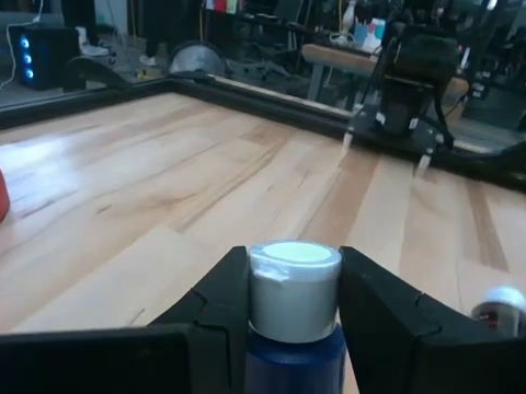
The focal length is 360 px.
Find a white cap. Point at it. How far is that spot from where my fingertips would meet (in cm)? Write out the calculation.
Where the fingertips would meet: at (304, 262), depth ~ 11.0 cm
White cap: at (295, 266), depth ~ 9.1 cm
Ahead = object depth - fingertip depth = 9.1 - 11.0 = -1.9 cm
Right of the fingertips ~ -0.4 cm
Down from the fingertips ~ -0.2 cm
Total distance = sqrt(ahead**2 + right**2 + down**2) = sqrt((-1.9)**2 + (-0.4)**2 + (-0.2)**2) = 2.0 cm
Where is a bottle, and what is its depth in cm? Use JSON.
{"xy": [502, 311], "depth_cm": 19.7}
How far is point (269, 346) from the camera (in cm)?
9.3
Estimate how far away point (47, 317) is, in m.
0.180
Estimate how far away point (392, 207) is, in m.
0.358
